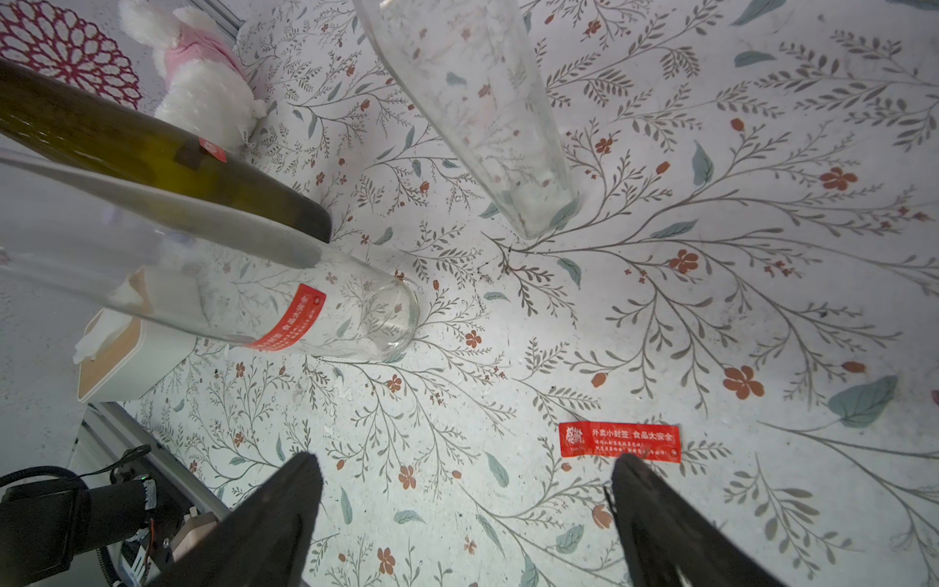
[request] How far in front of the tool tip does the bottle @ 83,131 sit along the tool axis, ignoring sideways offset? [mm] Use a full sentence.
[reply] Measured along the approach axis, the fingertips are short of the bottle @ 83,131 by 187 mm.
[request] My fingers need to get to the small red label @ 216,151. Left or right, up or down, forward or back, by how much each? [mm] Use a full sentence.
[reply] For the jaws to reach the small red label @ 216,151, they need to travel 226 mm left, 58 mm up and 250 mm forward.
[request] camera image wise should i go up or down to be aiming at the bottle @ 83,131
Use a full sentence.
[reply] To point right at the bottle @ 83,131, the image-frame shift for the gripper is up.
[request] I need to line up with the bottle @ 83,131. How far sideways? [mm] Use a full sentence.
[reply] The left-right offset of the bottle @ 83,131 with respect to the end effector is 272 mm left.
